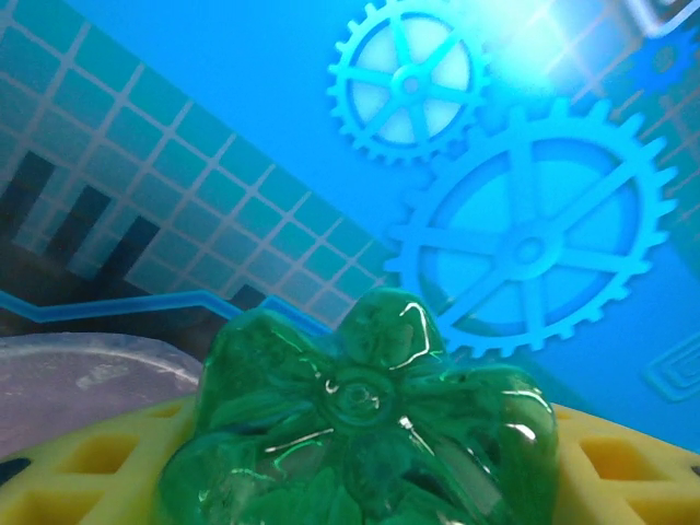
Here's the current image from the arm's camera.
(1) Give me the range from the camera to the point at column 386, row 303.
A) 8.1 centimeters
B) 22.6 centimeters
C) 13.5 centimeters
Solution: A
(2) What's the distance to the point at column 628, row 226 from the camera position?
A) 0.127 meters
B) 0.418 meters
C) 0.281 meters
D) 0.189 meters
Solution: B
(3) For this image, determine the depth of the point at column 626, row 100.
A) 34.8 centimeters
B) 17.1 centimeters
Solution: A
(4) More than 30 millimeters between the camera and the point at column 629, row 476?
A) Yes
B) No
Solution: A
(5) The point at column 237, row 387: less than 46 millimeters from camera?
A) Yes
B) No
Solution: B
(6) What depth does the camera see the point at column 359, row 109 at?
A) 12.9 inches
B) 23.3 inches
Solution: A
